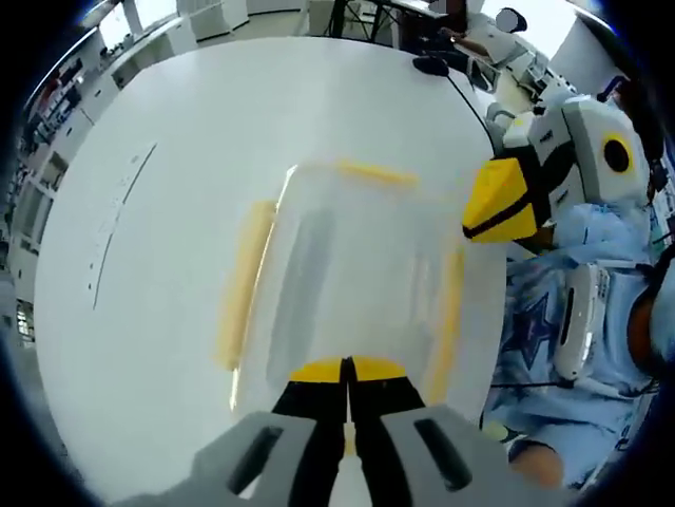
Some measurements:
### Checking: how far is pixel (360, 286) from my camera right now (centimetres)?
21.0

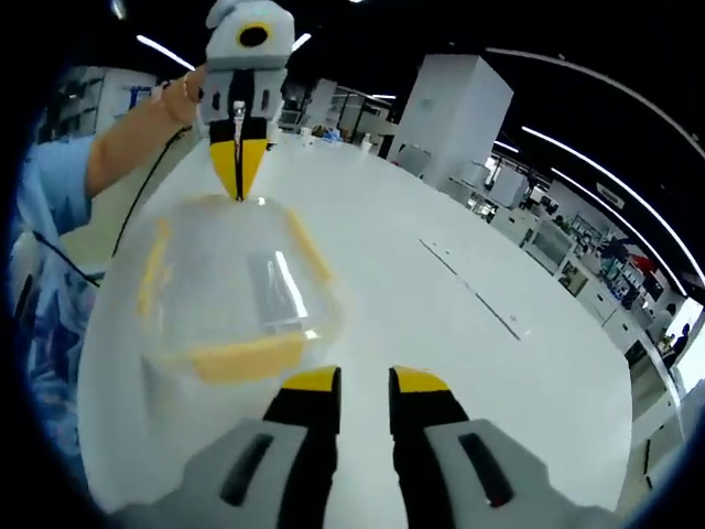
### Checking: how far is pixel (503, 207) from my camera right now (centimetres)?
204.7

